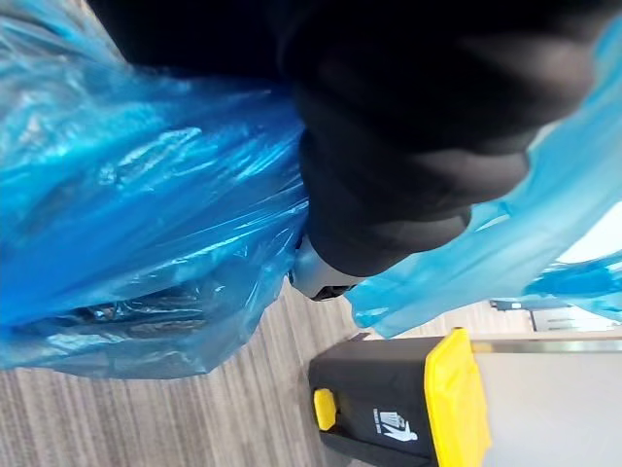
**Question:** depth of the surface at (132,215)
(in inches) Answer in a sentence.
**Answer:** The camera sees the surface at (132,215) at a depth of 3.4 in.

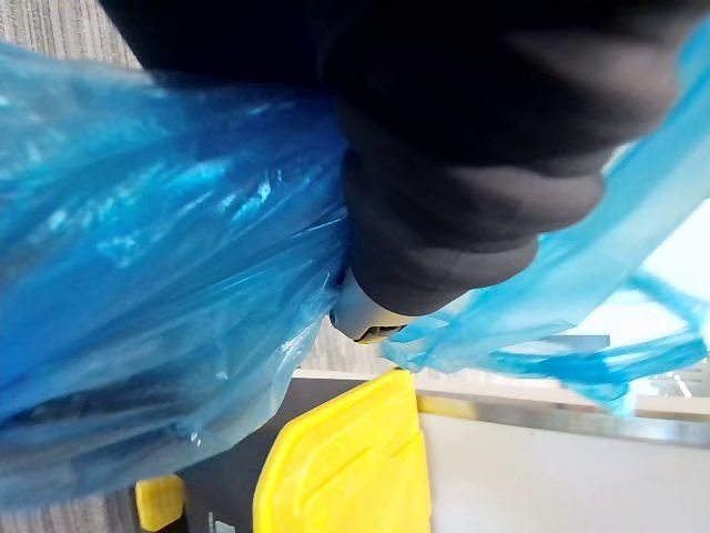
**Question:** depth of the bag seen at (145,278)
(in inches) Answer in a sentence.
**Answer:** The camera sees the bag seen at (145,278) at a depth of 3.1 in.

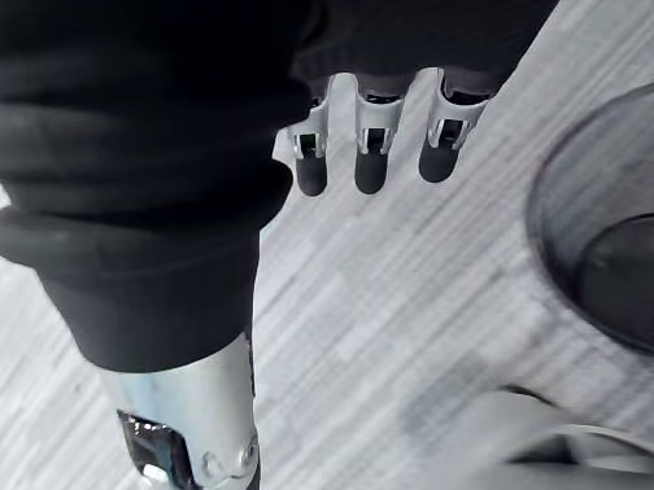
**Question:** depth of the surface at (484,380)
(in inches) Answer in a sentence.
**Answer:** The camera sees the surface at (484,380) at a depth of 22.7 in.

